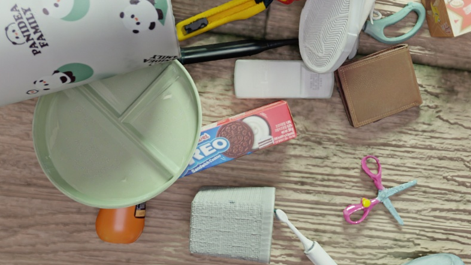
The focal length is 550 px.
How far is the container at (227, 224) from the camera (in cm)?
78.4
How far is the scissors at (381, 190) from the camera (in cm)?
86.3
